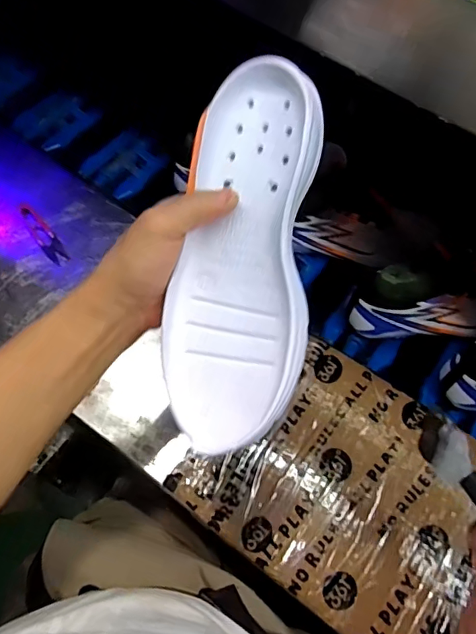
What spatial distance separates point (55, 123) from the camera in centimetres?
75.2

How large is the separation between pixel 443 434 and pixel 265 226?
0.659 feet

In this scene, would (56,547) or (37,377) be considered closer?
(37,377)

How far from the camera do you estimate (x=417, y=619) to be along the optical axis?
0.476m

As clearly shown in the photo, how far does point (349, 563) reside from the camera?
1.607 feet

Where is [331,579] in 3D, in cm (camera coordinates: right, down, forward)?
(9.0, 25.1, 48.3)

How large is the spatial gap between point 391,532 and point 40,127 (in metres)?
0.708

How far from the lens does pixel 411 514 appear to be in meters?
0.511

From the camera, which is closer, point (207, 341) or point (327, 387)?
point (207, 341)

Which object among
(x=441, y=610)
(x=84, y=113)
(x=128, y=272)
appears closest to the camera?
(x=128, y=272)

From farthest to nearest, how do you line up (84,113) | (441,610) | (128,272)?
1. (84,113)
2. (441,610)
3. (128,272)

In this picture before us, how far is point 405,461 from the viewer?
53.0 centimetres

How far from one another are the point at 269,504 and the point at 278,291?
0.261 meters

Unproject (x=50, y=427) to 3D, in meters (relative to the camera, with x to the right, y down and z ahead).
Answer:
(-0.131, 0.077, 0.353)

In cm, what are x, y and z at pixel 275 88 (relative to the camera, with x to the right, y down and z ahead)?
(2.7, -16.3, 36.2)

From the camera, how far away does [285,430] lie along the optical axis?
53.7 cm

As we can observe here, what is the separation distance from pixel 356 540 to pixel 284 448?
11.2cm

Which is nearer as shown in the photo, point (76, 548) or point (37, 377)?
point (37, 377)

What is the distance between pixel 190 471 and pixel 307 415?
0.450ft

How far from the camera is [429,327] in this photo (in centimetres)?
60.4

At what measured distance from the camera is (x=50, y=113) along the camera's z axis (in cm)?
75.8

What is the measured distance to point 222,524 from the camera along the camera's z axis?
50.0 centimetres

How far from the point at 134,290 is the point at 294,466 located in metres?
0.279
